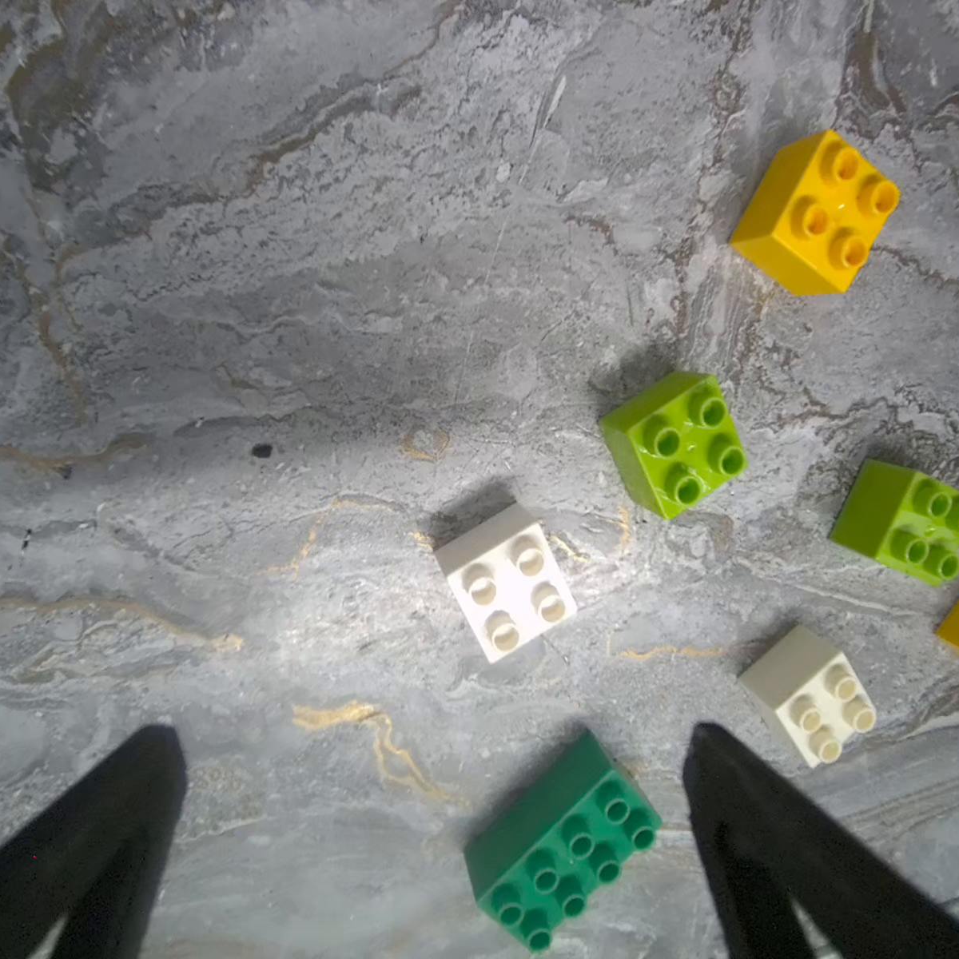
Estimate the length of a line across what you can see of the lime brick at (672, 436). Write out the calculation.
Real size ≈ 3.5 cm
Edge pixels: (643, 392), (710, 493)
Size in the image = √((710 − 643)² + (493 − 392)²) = 121 px
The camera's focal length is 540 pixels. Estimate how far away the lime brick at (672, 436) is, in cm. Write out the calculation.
Distance from the camera = focal length × real size ÷ size in the image = 540 × 3.5 ÷ 121 = 15.6 cm
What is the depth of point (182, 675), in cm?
17.0
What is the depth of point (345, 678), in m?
0.180
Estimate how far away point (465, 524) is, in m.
0.177
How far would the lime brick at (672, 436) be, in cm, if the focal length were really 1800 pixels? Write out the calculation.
Distance from the camera = focal length × real size ÷ size in the image = 1800 × 3.5 ÷ 121 = 52.1 cm
